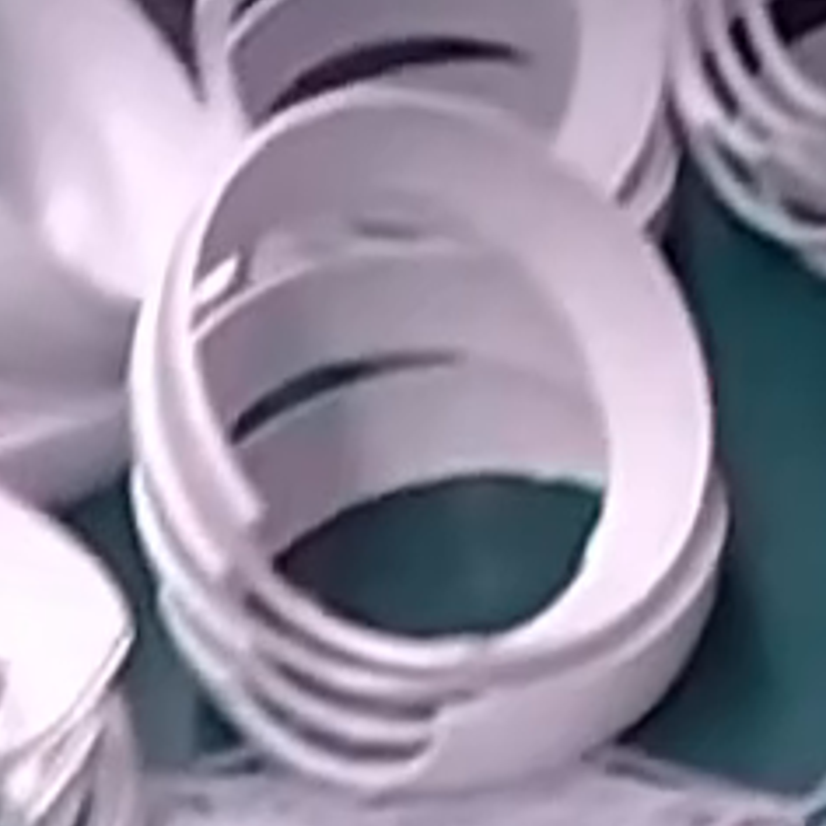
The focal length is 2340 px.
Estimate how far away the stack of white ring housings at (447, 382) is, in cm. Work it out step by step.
Edge pixels: (430, 91), (430, 787)
Physical size ≈ 14.3 cm
Size in the image = 787 - 91 = 696 px
Depth = focal length × physical size / size in the image = 2340 × 14.3 / 696 = 48.1 cm
